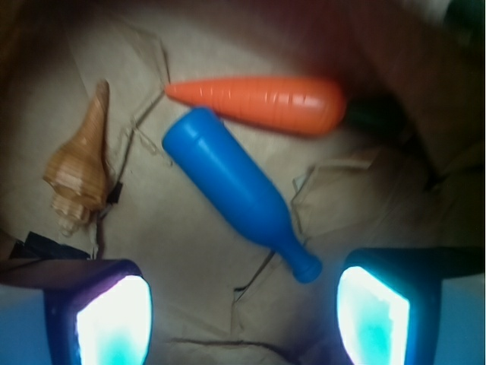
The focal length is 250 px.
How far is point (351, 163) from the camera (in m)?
0.143
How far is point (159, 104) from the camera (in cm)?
14.0
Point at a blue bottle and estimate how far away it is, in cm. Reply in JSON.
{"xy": [201, 146], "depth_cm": 12.3}
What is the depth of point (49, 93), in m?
0.136
